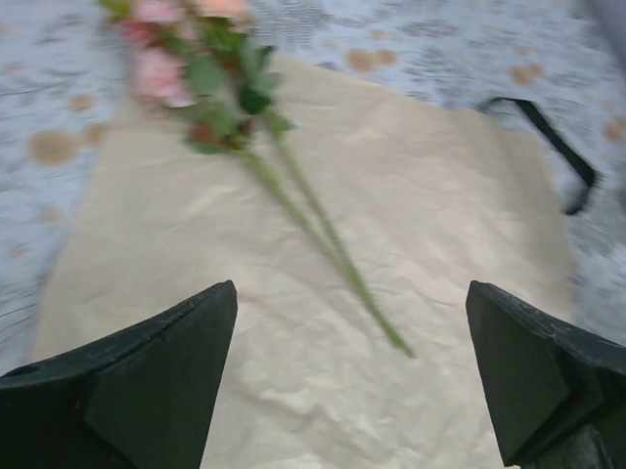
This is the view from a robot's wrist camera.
- remaining end effector advance to the paper located at x=427, y=178: 0.303 m
- lateral correction for the paper located at x=427, y=178: Right
